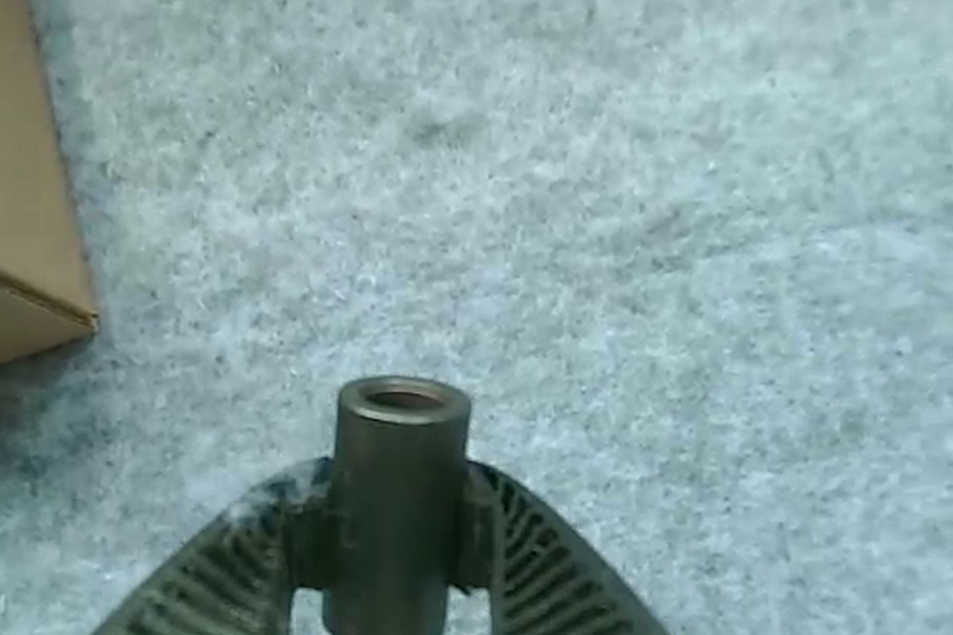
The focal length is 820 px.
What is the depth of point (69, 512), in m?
0.169
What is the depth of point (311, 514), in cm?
11.3
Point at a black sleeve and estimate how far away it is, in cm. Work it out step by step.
Location: (400, 427)
Opposite edges: (330, 506), (461, 525)
Span in pixels = √((461 − 330)² + (525 − 506)²) = 132 px
Actual span ≈ 1.9 cm
Depth = focal length × actual span ÷ span in pixels = 820 × 1.9 ÷ 132 = 11.8 cm
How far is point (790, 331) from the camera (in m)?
0.162
